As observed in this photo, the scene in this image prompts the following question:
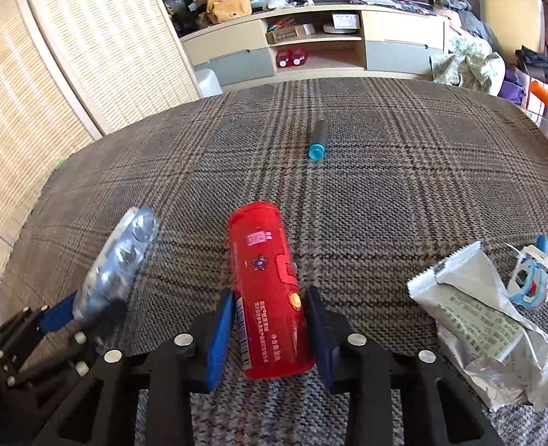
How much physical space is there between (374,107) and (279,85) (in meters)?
0.146

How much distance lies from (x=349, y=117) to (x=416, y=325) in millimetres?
201

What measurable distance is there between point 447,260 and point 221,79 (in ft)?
4.726

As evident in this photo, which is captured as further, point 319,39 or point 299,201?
point 319,39

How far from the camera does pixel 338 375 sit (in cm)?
6.2

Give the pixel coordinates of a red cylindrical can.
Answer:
[268,292]

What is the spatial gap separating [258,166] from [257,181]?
0.063 ft

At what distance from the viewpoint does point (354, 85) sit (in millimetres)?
267

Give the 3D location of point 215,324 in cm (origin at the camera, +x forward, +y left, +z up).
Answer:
(8.7, 2.3, -4.0)

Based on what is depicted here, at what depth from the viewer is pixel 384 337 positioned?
103 mm

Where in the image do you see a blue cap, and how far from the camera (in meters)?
[317, 152], 0.188 meters

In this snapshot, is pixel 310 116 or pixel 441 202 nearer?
pixel 441 202

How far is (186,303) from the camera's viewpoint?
0.138 meters

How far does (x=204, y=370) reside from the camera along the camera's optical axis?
64 millimetres

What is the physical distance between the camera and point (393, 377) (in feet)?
0.195

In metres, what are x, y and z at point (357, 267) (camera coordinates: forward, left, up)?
(0.130, -0.048, -0.025)

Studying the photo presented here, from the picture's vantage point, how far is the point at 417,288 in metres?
0.101

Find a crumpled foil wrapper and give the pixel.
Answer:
(482, 323)

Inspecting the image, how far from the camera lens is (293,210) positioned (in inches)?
6.43

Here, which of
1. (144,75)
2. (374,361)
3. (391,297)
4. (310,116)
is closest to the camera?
(374,361)
